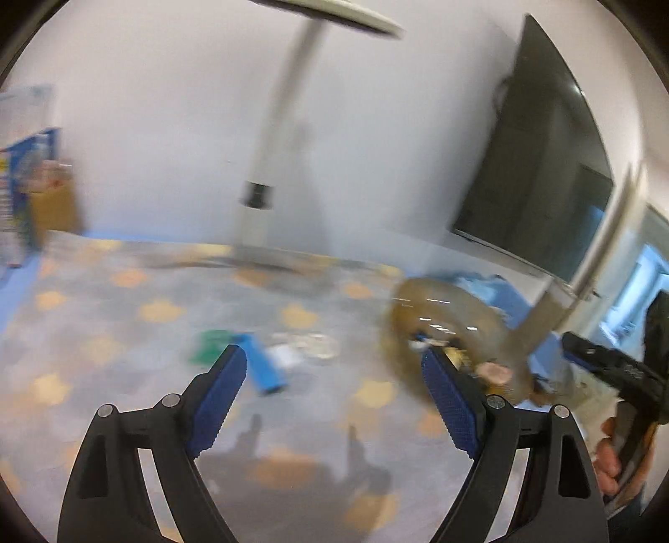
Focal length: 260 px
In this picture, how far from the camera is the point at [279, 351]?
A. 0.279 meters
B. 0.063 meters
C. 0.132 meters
A
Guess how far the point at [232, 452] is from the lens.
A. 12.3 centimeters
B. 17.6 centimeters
B
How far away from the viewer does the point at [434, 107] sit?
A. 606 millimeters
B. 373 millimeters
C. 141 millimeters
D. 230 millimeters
B
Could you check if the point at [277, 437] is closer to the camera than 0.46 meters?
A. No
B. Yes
B
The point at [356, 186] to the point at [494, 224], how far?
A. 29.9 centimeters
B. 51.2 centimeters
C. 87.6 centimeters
A
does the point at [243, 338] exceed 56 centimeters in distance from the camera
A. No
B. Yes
A
